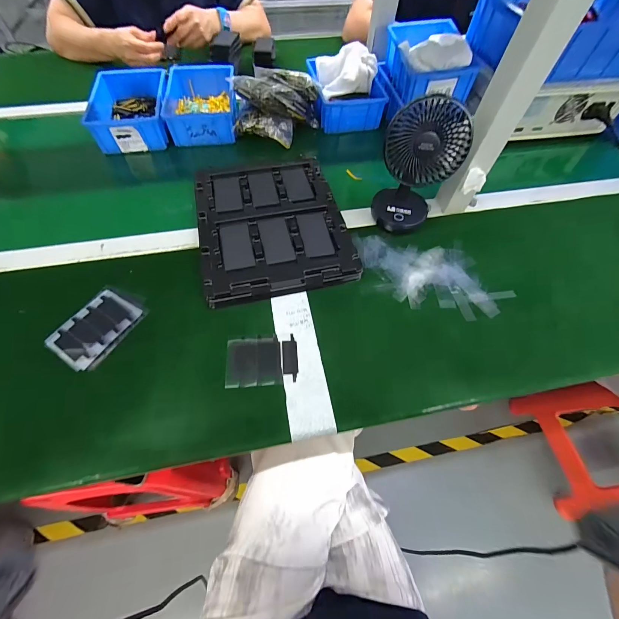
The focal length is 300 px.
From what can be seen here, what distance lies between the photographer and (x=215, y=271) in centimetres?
41.1

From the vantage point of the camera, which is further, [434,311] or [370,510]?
[370,510]

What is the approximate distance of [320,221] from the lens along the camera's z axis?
1.538 feet

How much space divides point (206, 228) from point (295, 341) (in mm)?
227

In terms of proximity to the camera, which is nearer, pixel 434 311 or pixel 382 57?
pixel 434 311

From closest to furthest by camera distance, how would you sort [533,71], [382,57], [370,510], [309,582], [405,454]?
1. [533,71]
2. [309,582]
3. [370,510]
4. [382,57]
5. [405,454]

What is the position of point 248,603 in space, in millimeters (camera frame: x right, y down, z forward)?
(-77, 366, 373)

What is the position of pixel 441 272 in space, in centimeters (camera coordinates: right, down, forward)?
(20.0, -5.6, 45.6)

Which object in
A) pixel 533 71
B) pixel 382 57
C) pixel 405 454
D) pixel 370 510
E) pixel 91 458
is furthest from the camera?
pixel 405 454

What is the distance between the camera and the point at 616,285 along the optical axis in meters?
0.455

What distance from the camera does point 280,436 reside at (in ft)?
1.086

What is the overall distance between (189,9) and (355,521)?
3.755 feet

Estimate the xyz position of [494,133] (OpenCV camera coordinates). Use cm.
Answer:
(24.7, -23.6, 40.4)

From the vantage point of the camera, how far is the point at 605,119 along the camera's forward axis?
0.624 meters

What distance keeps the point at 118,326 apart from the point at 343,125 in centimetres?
58.3

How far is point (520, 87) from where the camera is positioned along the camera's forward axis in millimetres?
357

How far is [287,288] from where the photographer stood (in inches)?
16.40

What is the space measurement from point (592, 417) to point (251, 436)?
1488 mm

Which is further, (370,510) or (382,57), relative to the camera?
(382,57)

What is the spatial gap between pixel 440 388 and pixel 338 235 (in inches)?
9.93

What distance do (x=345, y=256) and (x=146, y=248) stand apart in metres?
0.310

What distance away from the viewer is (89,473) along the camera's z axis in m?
0.300

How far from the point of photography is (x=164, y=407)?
1.104 feet
